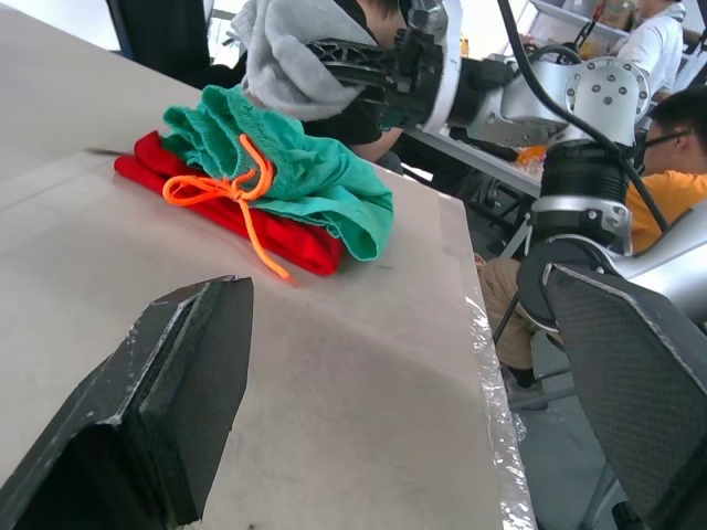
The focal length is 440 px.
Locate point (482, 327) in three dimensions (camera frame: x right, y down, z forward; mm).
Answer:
(111, 57, 379)

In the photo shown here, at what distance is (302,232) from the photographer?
0.34 m

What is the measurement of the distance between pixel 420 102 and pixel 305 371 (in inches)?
7.85

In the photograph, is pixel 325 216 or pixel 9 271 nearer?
pixel 9 271

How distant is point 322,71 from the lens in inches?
12.40

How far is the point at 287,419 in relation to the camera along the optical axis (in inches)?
9.02

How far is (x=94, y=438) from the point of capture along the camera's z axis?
54 mm

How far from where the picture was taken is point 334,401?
251 millimetres

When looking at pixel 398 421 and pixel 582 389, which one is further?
pixel 398 421

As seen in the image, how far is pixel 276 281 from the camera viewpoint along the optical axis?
0.32 meters

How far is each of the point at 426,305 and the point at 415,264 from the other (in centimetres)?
6.7

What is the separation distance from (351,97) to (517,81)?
4.67 inches

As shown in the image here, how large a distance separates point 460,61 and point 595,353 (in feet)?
0.87

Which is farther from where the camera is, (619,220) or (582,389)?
(619,220)

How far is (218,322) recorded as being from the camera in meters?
0.07

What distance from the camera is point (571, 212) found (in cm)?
29.4

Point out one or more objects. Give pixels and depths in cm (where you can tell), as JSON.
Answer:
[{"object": "shorts", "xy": [299, 166], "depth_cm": 36.2}, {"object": "t-shirt", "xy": [238, 215], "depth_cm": 34.3}, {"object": "socks", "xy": [289, 56]}]

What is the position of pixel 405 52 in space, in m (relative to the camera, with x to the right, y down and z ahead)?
(0.033, -0.139, 0.286)
